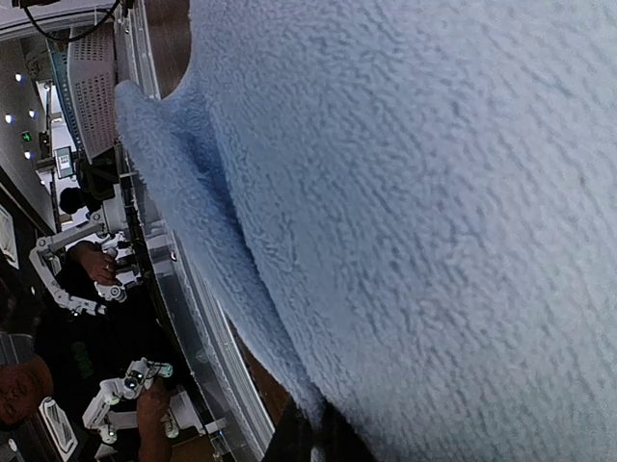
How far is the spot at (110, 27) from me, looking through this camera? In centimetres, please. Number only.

51.6

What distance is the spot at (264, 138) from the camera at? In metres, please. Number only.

0.075

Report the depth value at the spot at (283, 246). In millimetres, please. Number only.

79

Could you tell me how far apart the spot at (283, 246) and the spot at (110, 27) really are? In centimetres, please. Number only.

75.4

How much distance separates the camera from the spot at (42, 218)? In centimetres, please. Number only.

256.7

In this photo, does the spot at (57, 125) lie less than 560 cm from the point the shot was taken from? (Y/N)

Y

